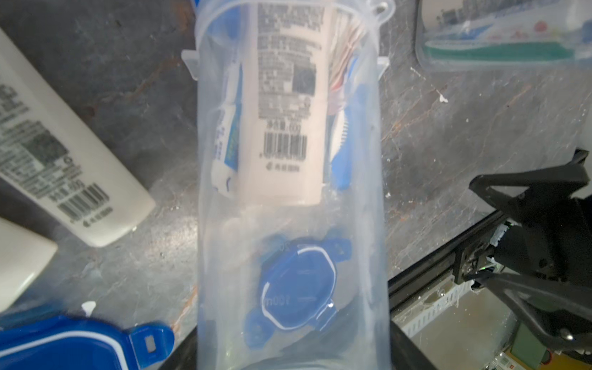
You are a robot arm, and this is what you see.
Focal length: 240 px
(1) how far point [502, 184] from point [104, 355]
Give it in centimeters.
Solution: 34.1 centimeters
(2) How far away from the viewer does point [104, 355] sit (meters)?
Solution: 0.151 meters
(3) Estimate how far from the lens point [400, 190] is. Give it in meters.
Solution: 0.251 meters
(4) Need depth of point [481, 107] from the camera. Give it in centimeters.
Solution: 27.8 centimeters
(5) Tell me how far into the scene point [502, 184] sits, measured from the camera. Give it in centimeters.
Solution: 22.2 centimeters
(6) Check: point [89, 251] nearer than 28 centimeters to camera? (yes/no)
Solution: yes
